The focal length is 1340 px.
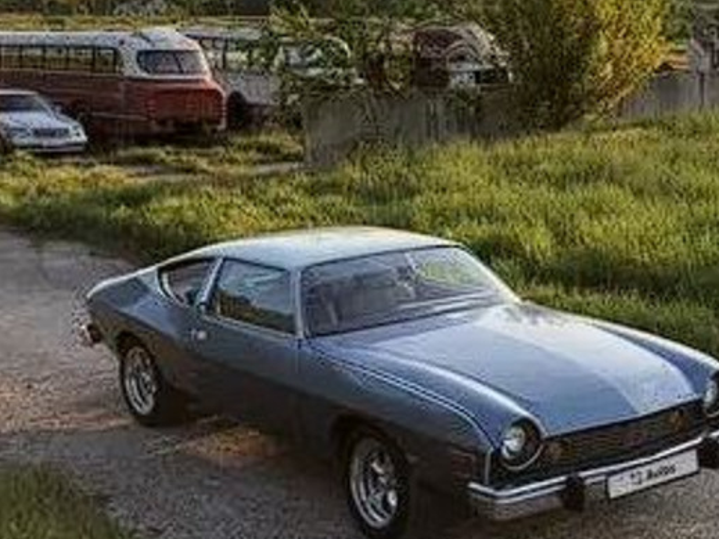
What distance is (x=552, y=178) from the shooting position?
1530cm

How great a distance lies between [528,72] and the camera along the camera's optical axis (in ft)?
68.8

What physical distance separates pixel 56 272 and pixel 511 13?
9.32 meters

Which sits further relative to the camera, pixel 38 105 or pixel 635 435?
pixel 38 105

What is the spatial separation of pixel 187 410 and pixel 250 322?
1313 millimetres

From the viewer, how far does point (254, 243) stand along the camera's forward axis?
26.0 ft

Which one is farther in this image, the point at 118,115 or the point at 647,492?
the point at 118,115

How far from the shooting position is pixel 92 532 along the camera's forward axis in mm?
6259

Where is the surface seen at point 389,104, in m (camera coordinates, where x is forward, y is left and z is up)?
(20.24, -0.47, 2.49)

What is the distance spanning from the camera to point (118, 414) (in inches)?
349

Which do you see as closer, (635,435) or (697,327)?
(635,435)

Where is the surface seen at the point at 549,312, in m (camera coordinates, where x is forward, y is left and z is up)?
(7.38, -1.06, -0.24)

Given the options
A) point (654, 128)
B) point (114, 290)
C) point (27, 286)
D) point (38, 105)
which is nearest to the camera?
point (114, 290)

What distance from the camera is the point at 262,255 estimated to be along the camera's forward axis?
25.0ft

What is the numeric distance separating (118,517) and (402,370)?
1762 mm

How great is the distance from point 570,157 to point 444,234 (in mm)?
4337

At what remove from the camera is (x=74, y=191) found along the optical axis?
18763 millimetres

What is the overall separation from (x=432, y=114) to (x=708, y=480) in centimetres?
1421

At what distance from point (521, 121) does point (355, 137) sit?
3015 millimetres

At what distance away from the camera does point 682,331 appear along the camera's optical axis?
898cm

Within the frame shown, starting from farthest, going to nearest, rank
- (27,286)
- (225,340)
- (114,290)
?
(27,286)
(114,290)
(225,340)

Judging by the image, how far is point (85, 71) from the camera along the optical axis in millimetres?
28177

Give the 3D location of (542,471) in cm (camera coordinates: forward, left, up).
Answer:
(575, -79, -88)
